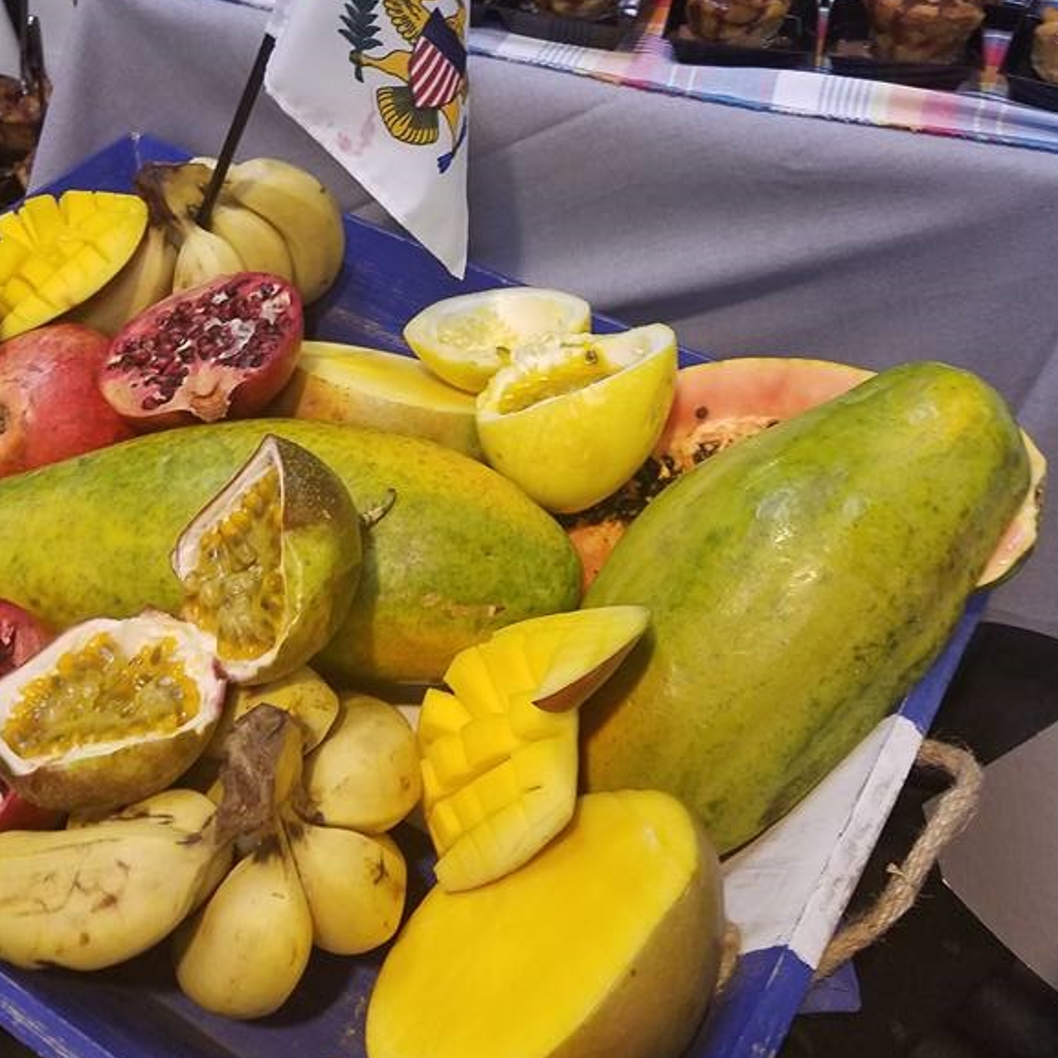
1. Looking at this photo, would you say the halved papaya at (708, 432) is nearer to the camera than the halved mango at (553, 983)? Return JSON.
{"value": false}
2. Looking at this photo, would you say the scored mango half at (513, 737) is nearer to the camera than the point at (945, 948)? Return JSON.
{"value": true}
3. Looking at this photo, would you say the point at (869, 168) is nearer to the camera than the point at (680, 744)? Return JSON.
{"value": false}
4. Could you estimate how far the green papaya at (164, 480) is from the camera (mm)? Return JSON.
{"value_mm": 606}
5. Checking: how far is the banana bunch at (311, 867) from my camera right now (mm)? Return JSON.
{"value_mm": 533}
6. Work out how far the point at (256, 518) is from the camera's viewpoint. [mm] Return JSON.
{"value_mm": 561}
